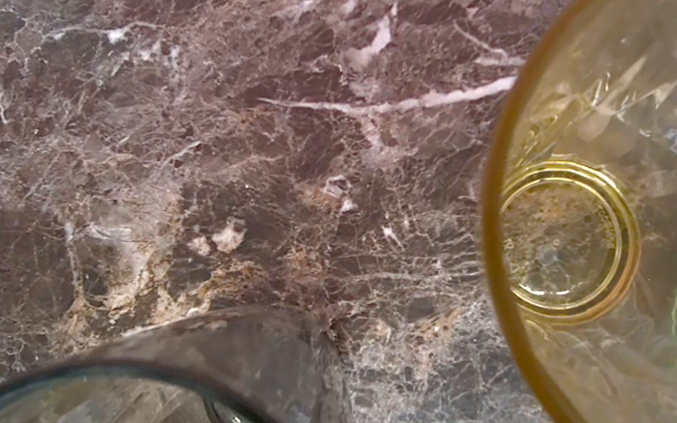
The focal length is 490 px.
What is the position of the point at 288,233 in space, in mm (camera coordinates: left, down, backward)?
(22, 10, -222)

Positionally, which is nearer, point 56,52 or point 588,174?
point 588,174

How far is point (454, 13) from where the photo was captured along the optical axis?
21.5 cm

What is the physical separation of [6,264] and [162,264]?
0.278 feet

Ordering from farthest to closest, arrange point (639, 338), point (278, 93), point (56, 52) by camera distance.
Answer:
point (56, 52) → point (278, 93) → point (639, 338)

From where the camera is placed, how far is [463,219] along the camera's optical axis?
8.20 inches

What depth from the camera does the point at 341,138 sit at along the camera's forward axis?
22.1 centimetres

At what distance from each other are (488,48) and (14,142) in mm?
235

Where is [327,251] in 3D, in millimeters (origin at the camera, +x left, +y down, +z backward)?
(5, 17, -218)

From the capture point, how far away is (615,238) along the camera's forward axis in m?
0.20

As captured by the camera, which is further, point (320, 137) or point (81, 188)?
point (81, 188)

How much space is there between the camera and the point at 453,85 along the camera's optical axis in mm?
213

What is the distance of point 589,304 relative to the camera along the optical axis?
196 mm

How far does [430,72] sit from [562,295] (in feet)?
0.34

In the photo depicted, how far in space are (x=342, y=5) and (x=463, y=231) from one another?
0.11 meters

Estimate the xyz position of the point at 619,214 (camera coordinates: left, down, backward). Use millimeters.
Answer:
(-115, 1, -197)

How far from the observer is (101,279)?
0.24m

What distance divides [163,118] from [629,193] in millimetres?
210

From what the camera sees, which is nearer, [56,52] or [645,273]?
[645,273]

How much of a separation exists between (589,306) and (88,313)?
22.8 cm

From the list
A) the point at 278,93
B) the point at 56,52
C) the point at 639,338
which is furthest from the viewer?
the point at 56,52

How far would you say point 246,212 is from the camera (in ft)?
0.74

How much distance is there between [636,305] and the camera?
0.19 metres
